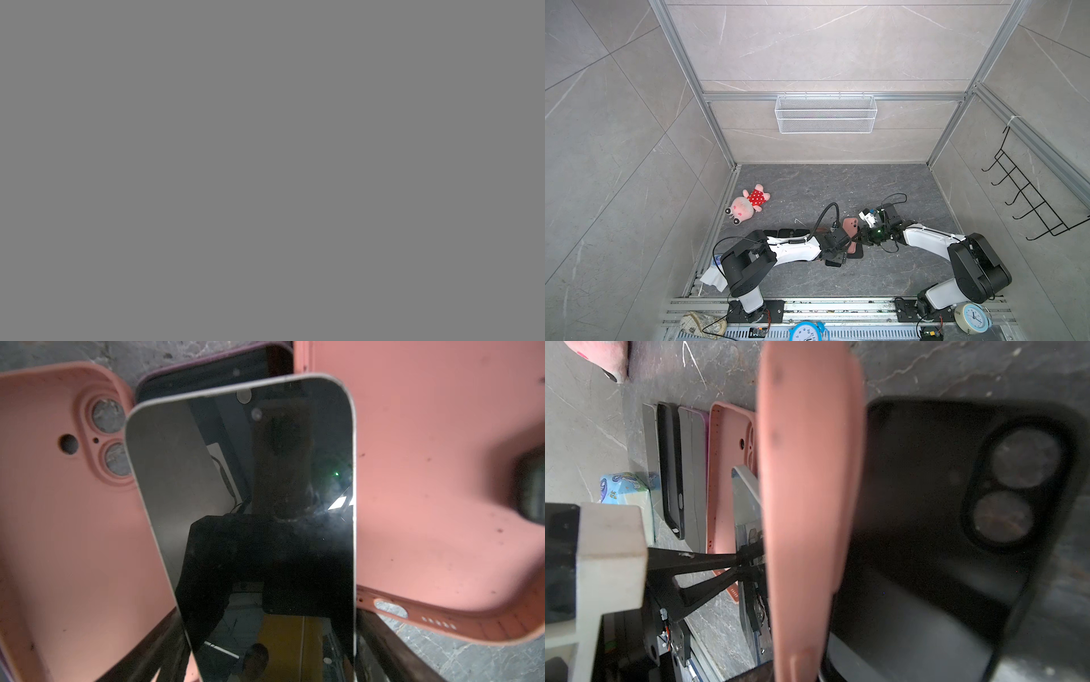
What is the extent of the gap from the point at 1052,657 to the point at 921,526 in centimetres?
5.5

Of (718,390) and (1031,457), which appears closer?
(1031,457)

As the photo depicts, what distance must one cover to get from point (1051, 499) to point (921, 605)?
0.192ft

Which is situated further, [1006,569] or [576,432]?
[576,432]

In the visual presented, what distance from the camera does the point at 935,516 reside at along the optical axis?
4.25 inches

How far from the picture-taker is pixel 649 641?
144mm

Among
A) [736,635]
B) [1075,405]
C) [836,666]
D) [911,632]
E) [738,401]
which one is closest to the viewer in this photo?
[1075,405]

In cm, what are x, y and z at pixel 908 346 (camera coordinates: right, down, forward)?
(3.5, -6.0, 10.7)

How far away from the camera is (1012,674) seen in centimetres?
9.7

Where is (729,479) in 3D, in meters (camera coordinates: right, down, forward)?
(-0.078, -0.025, 0.221)

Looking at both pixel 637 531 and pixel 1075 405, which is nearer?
pixel 1075 405

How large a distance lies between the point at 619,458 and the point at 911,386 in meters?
0.70

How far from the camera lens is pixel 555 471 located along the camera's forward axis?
1.683 ft

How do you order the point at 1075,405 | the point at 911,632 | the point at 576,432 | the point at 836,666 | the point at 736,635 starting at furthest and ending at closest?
the point at 576,432, the point at 736,635, the point at 836,666, the point at 911,632, the point at 1075,405

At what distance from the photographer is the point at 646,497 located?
17.08 inches

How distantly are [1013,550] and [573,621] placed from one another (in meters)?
0.15

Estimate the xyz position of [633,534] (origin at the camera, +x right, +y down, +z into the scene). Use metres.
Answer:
(-0.074, 0.009, 0.099)

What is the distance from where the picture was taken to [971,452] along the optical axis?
0.10 m

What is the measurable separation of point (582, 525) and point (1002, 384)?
6.07 inches

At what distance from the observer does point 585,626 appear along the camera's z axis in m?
0.09

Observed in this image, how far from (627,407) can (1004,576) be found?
1.974 ft

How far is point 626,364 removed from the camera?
1.339ft

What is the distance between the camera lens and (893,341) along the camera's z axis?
11.1 centimetres
